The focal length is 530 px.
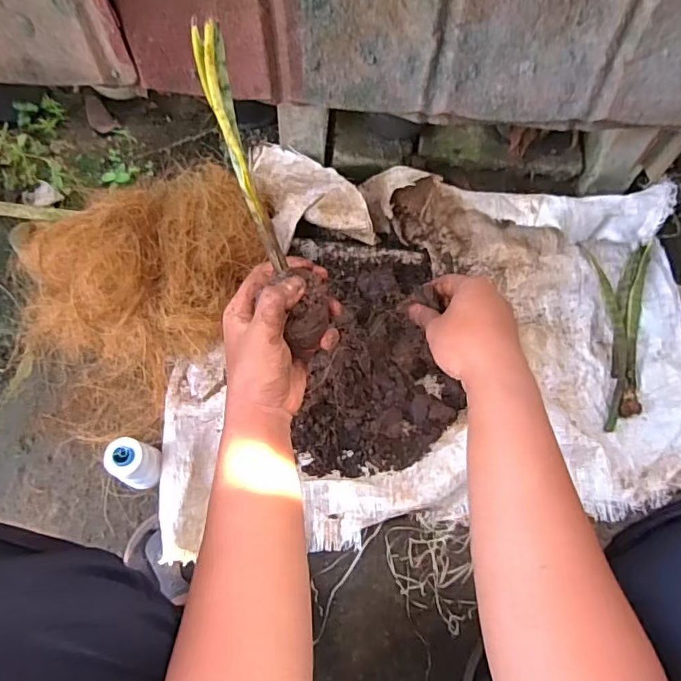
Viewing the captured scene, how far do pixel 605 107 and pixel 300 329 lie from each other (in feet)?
1.65

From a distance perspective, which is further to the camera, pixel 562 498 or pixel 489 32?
pixel 489 32

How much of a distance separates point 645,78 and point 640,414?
45.5cm

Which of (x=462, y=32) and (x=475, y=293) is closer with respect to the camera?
(x=475, y=293)

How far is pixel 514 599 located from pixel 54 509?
63.1cm

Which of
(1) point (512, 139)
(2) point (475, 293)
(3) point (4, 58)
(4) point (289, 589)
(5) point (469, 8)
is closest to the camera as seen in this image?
(4) point (289, 589)

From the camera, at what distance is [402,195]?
0.88 m

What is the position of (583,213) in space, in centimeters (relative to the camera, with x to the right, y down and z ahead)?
(39.5, -20.7, 87.1)

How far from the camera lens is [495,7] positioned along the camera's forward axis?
571 millimetres

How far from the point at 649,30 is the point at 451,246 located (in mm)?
379

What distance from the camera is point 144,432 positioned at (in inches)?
29.17

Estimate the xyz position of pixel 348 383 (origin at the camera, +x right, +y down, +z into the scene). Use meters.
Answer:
(0.011, 0.062, 0.763)

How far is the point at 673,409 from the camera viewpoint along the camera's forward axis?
30.78 inches

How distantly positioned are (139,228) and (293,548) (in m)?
0.49

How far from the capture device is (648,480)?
2.444 ft

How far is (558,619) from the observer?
1.083ft

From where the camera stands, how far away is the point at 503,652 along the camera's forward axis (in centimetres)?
34.6

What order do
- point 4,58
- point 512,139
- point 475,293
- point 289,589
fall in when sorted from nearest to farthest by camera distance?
point 289,589, point 475,293, point 4,58, point 512,139

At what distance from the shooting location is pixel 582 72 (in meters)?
0.62

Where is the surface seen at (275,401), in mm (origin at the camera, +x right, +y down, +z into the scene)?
(-53, 49, 418)

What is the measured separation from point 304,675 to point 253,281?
0.29m

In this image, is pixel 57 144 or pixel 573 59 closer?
pixel 573 59

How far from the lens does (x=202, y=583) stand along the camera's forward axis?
36.4cm
